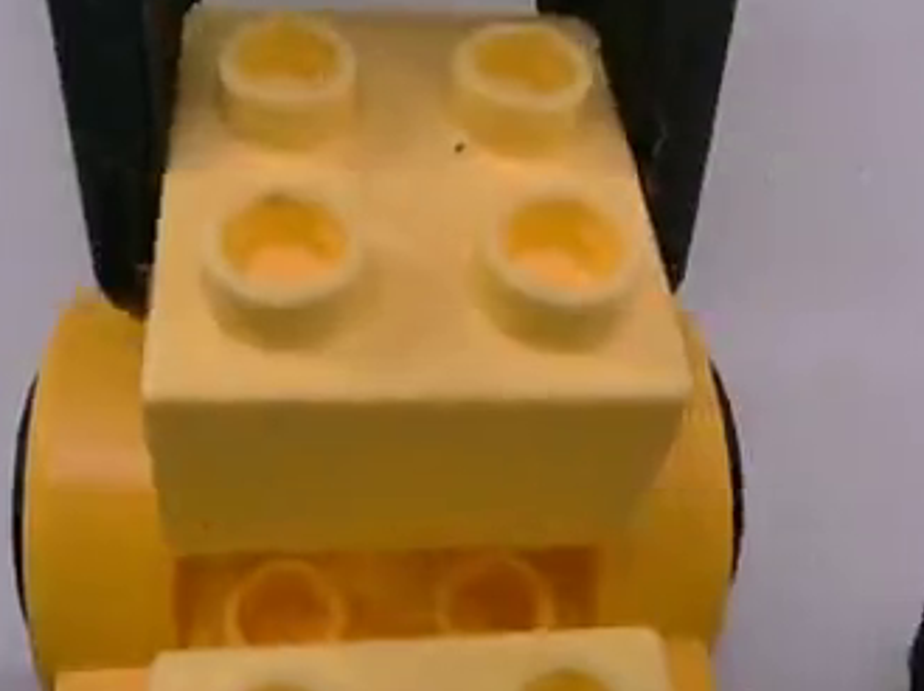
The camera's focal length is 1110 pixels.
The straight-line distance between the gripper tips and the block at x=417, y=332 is 4.1 centimeters.
